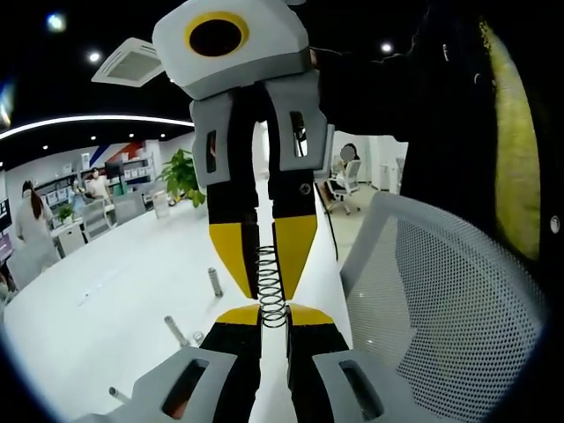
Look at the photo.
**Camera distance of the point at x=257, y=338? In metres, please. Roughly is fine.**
0.07 m

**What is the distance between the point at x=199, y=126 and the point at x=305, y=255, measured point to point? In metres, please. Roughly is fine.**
0.10 m

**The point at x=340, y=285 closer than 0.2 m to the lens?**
nope

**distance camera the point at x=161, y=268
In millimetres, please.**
401 mm

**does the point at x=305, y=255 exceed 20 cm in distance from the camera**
nope

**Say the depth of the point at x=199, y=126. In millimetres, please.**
100 mm

